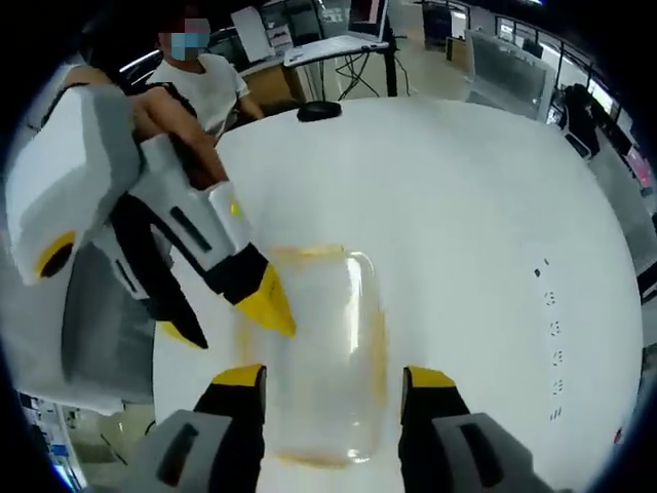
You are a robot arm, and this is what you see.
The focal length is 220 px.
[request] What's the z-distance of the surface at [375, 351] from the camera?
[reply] Maybe 205 millimeters.
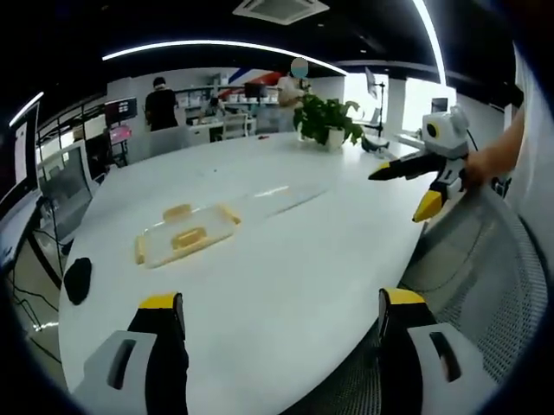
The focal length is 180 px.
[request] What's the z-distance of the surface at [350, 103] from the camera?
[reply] Maybe 777 millimeters.
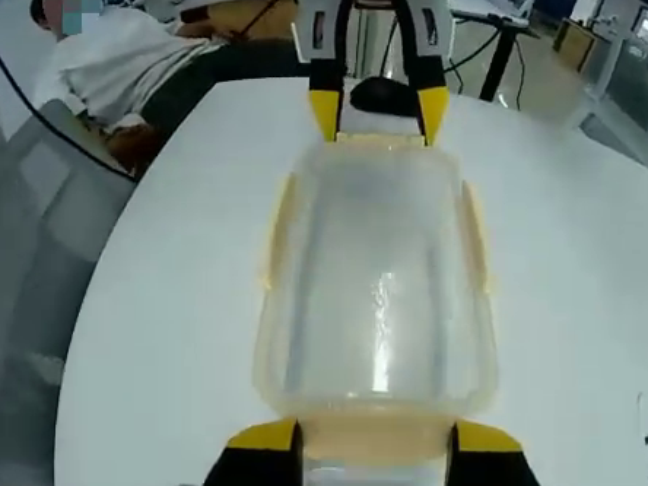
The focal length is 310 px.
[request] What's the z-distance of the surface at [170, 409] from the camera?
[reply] Maybe 189 millimeters.
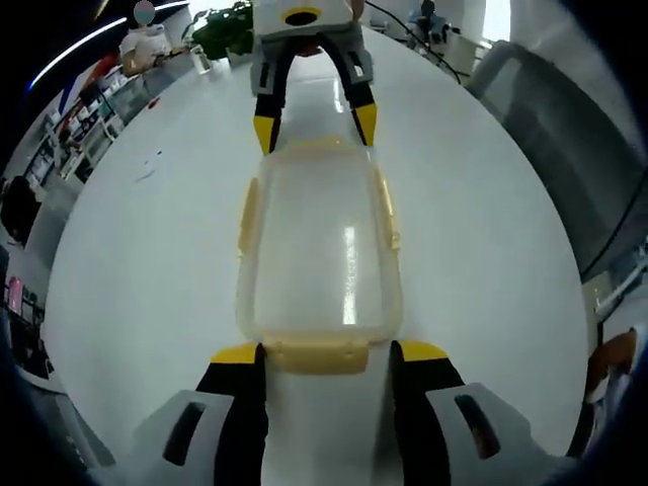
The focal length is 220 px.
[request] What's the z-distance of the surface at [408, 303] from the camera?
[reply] Maybe 134 millimeters.
